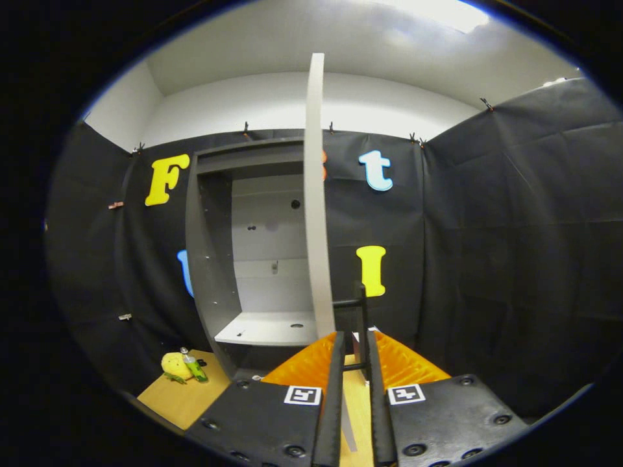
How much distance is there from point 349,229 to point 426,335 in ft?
2.84

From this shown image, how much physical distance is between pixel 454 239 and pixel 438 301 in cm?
42.2

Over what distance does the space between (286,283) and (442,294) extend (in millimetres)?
842

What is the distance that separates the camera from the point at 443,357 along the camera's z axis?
33.44 inches

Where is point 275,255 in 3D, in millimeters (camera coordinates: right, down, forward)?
(-136, 93, 782)

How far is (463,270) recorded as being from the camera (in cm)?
80.9

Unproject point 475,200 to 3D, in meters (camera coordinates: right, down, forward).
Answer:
(0.710, -0.184, 0.726)

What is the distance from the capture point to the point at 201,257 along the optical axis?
1.828 ft

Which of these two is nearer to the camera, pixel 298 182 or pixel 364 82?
pixel 298 182

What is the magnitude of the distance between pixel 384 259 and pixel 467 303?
20.37 inches

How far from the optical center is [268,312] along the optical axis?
76.2 centimetres

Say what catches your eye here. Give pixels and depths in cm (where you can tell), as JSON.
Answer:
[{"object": "grey shoe cabinet", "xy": [211, 259], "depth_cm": 61.6}, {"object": "thin dark handle", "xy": [361, 305]}, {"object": "wooden floor", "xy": [179, 395]}, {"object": "pale shelf", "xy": [267, 329], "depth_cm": 59.2}]

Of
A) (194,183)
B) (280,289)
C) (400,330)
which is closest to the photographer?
(194,183)

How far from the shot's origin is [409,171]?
1110 millimetres

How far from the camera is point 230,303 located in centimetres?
68.3

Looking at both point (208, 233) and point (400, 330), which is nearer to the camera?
point (208, 233)

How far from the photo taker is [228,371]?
20.13 inches

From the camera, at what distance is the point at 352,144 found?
111.9 cm
